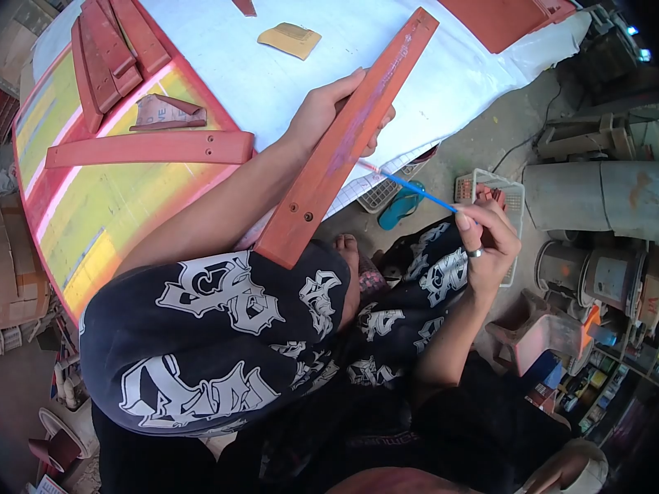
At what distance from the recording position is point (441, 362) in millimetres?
339

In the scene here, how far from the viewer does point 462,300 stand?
0.313 meters

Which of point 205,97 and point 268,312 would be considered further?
point 205,97

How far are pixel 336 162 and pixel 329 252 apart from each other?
0.566ft

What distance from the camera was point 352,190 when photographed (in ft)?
0.920

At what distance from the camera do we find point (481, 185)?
968 millimetres

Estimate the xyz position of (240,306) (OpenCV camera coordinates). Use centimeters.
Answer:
(-6.9, 4.7, 18.7)

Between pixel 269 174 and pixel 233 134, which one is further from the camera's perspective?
pixel 233 134

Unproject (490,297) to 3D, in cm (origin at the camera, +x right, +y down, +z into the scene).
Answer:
(20.6, 6.5, 27.0)

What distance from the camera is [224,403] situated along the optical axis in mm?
124

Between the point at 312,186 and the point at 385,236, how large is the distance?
0.878 m

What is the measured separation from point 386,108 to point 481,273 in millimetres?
201

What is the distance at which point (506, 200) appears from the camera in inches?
40.05

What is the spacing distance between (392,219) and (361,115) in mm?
858

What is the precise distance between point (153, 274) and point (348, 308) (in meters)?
0.362

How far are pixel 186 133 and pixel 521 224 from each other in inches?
50.33

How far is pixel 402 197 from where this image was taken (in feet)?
3.273

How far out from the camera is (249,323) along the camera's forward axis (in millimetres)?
177

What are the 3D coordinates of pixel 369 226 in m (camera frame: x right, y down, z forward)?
(0.165, -0.084, 1.038)

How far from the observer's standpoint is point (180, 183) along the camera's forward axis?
0.794 feet
